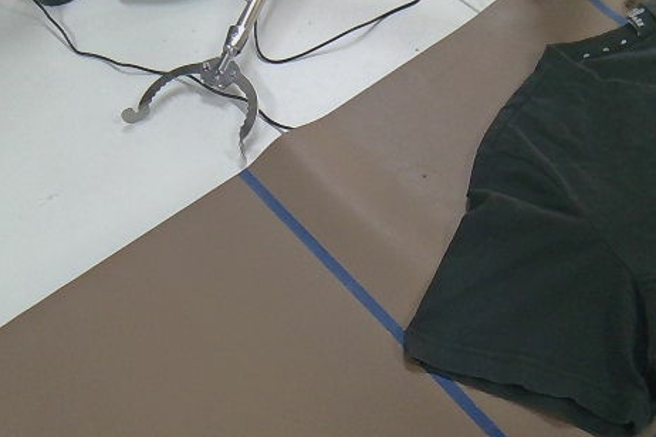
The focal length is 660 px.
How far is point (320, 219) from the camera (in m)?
0.58
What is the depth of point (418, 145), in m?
0.61
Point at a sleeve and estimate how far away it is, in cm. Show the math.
Pixel: (530, 315)
Endpoints: (448, 251), (643, 325)
Size in the image = √((643 - 448)² + (325 - 251)²) = 209 px
True size ≈ 16.0 cm
Distance from the camera = focal length · true size / size in the image = 660 · 16.0 / 209 = 50.5 cm
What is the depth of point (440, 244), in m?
0.56
